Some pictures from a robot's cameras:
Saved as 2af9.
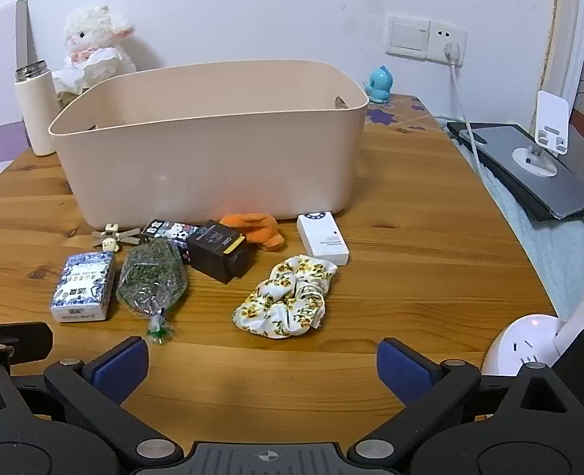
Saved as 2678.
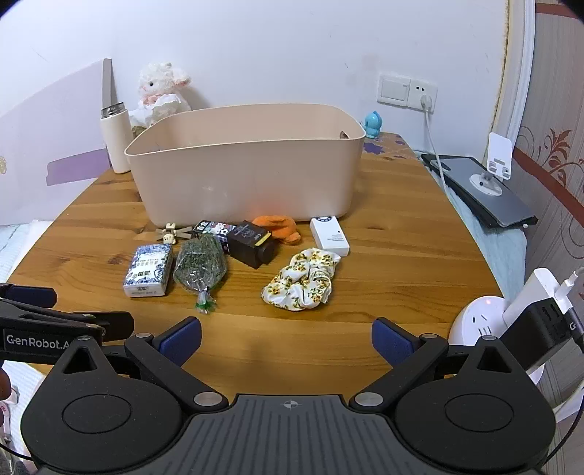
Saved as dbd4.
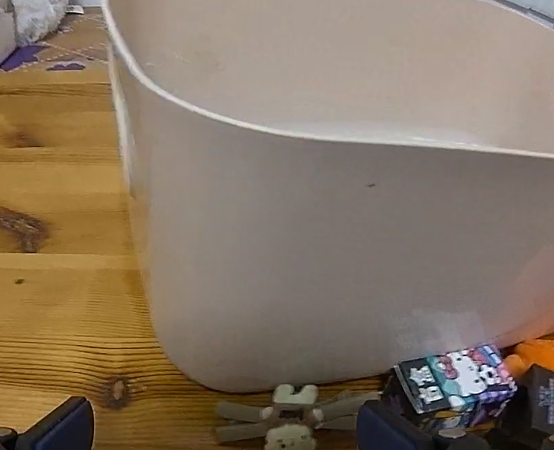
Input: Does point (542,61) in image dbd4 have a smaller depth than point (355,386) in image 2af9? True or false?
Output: false
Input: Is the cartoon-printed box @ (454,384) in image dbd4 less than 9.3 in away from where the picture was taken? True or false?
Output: true
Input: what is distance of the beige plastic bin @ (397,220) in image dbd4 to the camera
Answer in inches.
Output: 4.9 in
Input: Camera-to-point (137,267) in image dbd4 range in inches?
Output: 9.0 in
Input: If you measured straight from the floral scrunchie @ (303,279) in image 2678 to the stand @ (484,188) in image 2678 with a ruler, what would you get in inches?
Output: 22.8 in
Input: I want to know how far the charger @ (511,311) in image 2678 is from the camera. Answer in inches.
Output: 7.5 in
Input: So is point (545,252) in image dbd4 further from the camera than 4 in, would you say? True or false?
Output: true
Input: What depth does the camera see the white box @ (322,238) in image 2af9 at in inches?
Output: 12.7 in
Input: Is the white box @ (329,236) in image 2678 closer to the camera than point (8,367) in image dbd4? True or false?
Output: false
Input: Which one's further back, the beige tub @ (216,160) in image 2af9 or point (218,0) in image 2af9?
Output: point (218,0) in image 2af9
